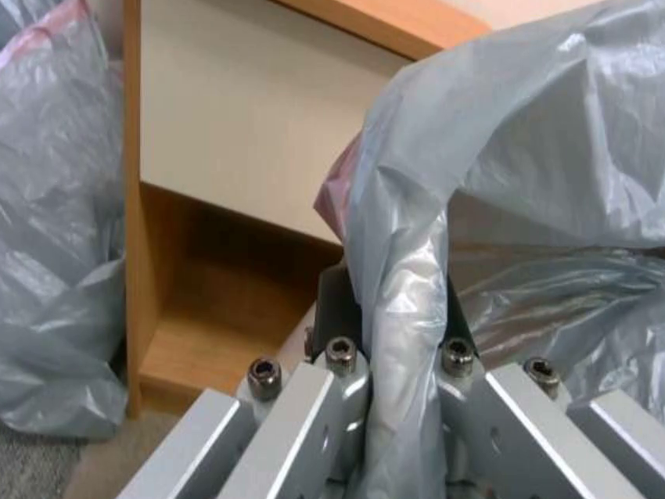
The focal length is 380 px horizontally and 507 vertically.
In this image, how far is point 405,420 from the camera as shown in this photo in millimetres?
93

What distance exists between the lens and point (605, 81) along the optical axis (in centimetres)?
11.7

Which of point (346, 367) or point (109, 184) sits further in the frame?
point (109, 184)

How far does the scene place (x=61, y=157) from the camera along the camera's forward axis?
420 millimetres

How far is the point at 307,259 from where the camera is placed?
71.9 centimetres

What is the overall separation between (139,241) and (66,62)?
0.649 ft

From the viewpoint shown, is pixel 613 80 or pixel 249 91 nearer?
pixel 613 80

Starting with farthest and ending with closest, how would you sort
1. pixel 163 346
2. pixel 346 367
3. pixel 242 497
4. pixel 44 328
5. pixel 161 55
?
pixel 163 346
pixel 44 328
pixel 161 55
pixel 346 367
pixel 242 497

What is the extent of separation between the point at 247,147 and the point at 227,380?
0.261 m

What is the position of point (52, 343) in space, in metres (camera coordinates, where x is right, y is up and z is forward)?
(-0.301, -0.076, 0.416)

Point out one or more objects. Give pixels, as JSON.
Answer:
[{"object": "bag", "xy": [562, 152]}]

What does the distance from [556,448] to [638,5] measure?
108 mm

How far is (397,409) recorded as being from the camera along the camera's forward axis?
3.71 inches

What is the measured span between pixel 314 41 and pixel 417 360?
0.247 meters

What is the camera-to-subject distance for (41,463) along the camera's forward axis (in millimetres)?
439

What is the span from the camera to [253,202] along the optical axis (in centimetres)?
36.3

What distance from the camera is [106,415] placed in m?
0.438

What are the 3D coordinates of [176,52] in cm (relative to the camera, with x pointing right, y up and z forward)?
(-12.2, 11.6, 30.4)
